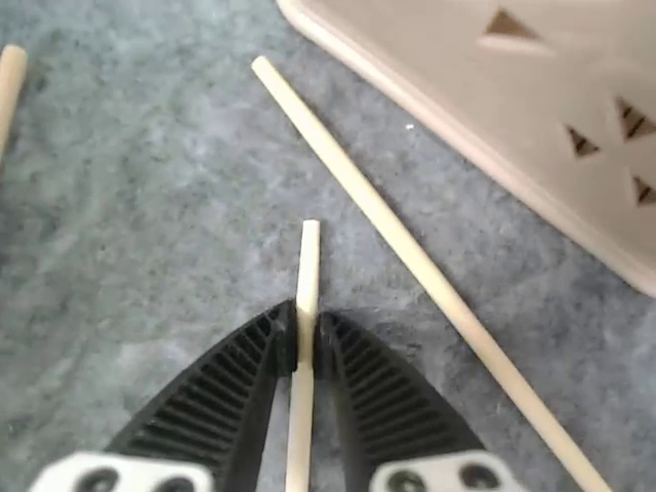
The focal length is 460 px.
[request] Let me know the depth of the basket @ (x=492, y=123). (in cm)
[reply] The camera is 11.8 centimetres from the basket @ (x=492, y=123).
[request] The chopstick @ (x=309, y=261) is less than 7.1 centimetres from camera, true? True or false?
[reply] false
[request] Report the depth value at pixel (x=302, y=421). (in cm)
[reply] Pixel (x=302, y=421) sits about 12.1 centimetres away.
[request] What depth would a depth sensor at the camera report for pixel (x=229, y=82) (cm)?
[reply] 12.7 centimetres, roughly.
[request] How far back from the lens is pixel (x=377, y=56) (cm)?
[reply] That's 12.5 centimetres.
